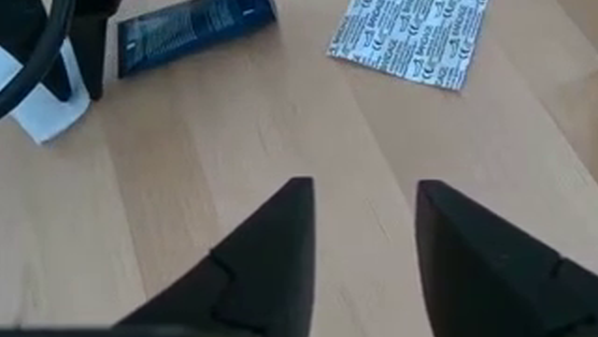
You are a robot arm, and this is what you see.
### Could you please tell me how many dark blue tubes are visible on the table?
There is one dark blue tube.

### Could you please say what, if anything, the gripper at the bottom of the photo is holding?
The gripper at the bottom isn't holding anything.

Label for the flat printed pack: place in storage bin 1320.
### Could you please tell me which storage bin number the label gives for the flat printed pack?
Bin 1320.

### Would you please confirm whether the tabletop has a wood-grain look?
Yes, it does.

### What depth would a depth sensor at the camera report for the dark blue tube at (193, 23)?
36.0 centimetres.

